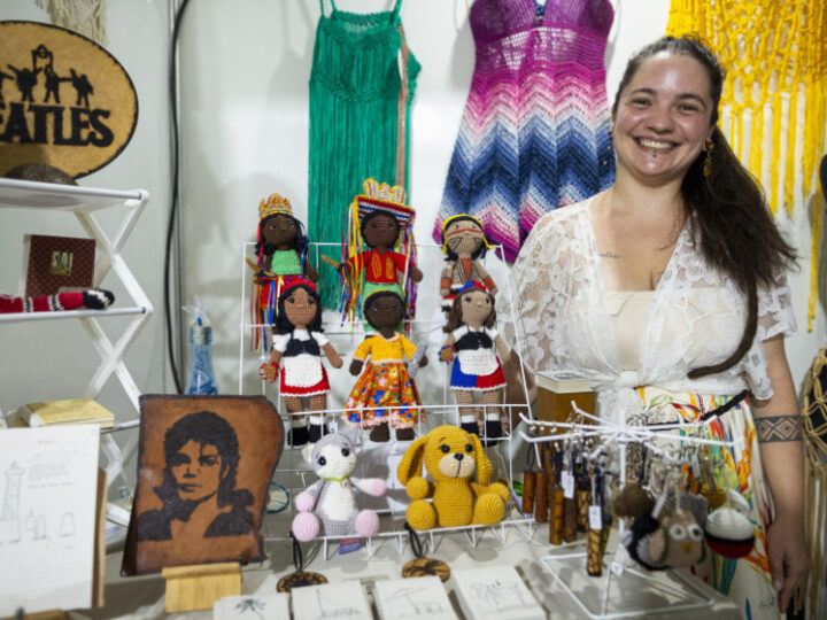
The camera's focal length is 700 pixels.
the doll with gold crown located at 276,261 to the surface at 169,100 dist:
14.5 inches
sensor-to-crocheted doll located at 301,357 distance:
37.6 inches
range to the wire display stand located at 392,449:
36.5 inches
depth at the doll with gold crown located at 276,261:
39.5 inches
camera range to the leather michael jackson portrait:
29.8 inches
Distance (the crocheted dog toy located at 450,481, the surface at 354,36):
29.1 inches
viewer distance to the doll in yellow dress located at 384,374:
37.9 inches
lens-to-crocheted dog toy located at 450,481 distance:
32.8 inches
